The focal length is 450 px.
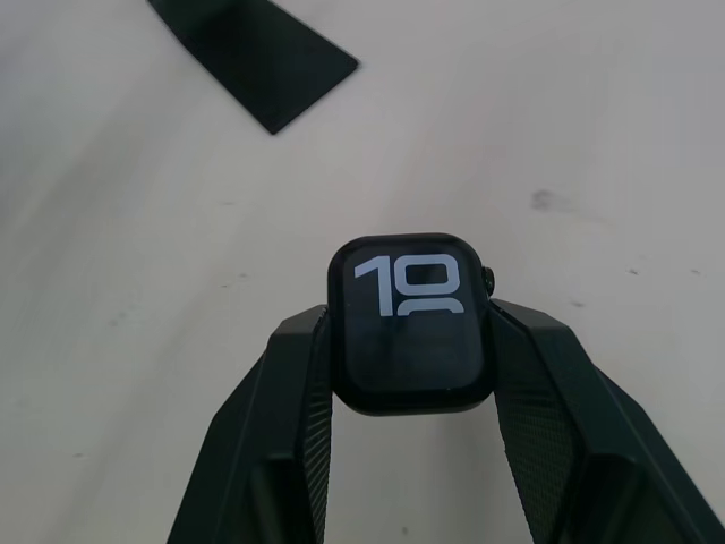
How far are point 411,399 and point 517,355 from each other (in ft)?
0.07

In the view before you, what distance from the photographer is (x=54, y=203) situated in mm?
209

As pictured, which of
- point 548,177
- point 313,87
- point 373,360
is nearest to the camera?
point 373,360

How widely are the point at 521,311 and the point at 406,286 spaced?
2.4 cm

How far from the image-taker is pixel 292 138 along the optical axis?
0.20m

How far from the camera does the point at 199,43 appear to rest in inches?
9.24

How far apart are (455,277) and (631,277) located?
8.5cm

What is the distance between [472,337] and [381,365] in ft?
0.06

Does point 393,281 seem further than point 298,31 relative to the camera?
No

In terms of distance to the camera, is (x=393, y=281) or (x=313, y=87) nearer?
(x=393, y=281)

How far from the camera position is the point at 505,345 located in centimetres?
8.5

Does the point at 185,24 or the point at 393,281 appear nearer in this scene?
the point at 393,281

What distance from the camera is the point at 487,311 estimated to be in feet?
0.31

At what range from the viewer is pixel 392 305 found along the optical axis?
3.64 inches

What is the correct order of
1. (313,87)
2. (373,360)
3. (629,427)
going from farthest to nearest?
(313,87) → (373,360) → (629,427)

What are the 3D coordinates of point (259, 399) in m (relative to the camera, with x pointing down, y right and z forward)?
(0.019, -0.015, 0.065)

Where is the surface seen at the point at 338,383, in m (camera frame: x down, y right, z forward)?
(0.023, -0.005, 0.089)

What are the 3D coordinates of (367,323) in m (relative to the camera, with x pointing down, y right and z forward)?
(0.011, 0.001, 0.091)

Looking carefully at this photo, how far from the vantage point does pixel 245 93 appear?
0.701 ft

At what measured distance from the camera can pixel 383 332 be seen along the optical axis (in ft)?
0.30

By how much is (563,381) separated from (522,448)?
2.0cm

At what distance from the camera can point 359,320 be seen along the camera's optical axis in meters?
0.09

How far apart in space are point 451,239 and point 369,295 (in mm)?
23
